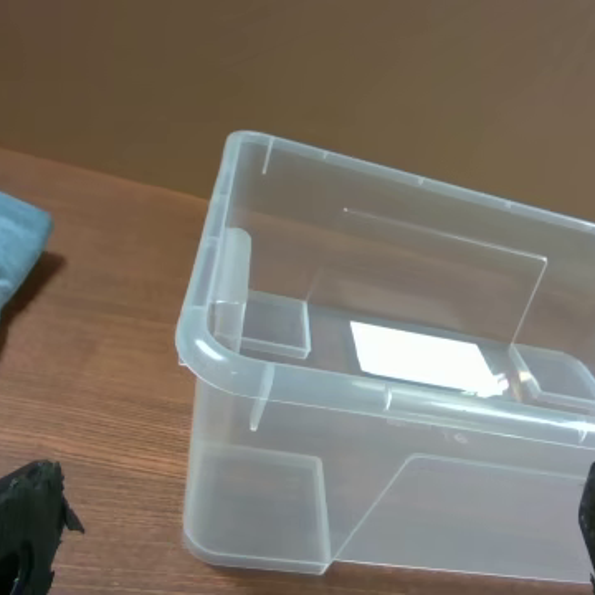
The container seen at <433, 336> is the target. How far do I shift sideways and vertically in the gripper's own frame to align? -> 9.4 centimeters right, 17.0 centimeters down
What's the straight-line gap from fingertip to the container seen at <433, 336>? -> 39.8 centimeters
